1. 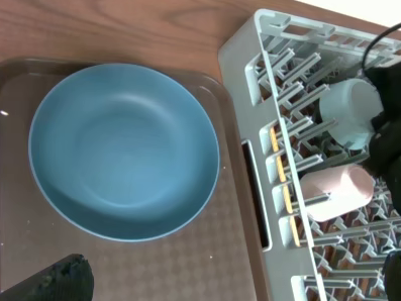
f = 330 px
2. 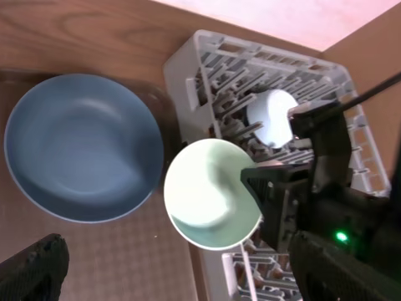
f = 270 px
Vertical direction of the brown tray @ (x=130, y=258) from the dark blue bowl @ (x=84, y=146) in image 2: down
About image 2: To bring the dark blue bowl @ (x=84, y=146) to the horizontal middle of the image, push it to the right.
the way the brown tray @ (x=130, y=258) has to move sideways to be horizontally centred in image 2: right.
